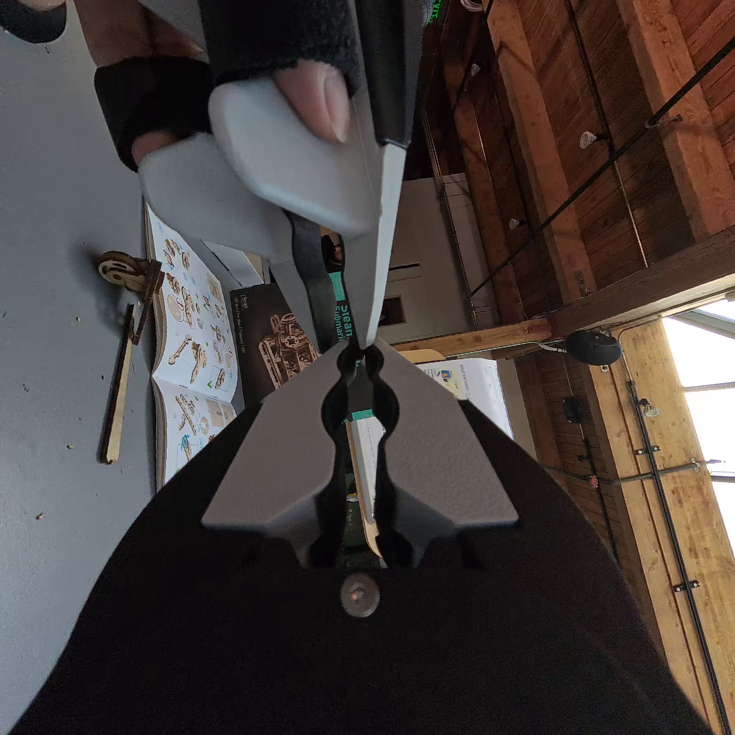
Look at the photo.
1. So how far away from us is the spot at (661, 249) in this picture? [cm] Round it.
Looks like 263 centimetres.
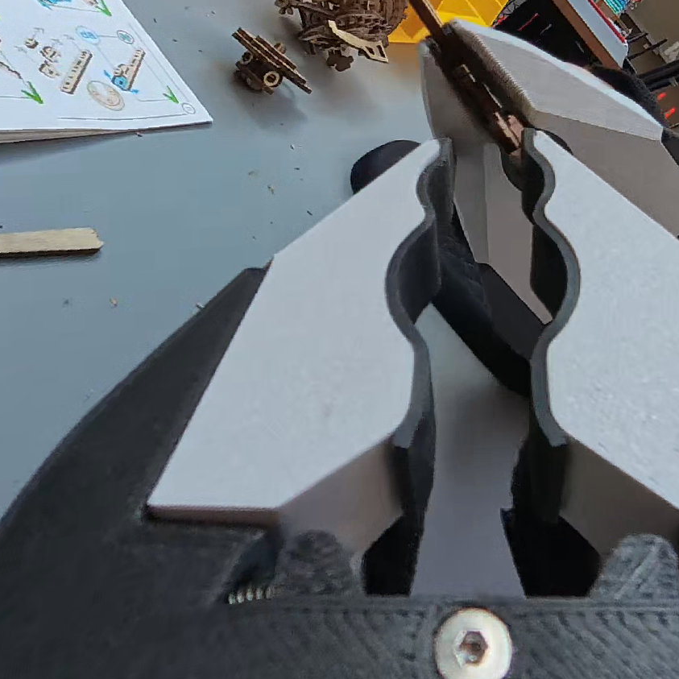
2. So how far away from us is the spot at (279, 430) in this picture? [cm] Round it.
Looks like 8 centimetres.
